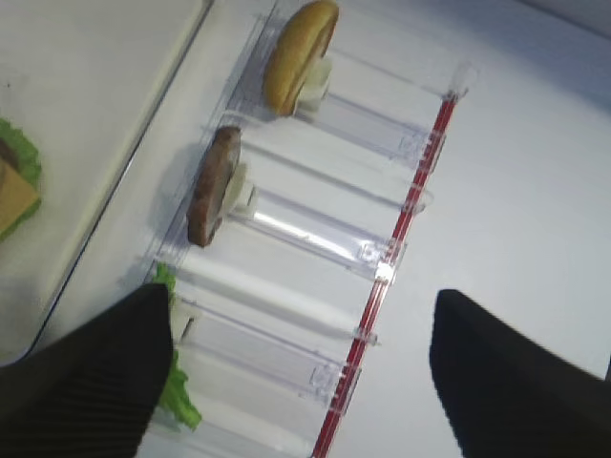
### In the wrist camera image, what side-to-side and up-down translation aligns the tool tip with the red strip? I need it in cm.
right by 2.7 cm, down by 20.4 cm

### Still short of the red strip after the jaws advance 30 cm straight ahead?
no

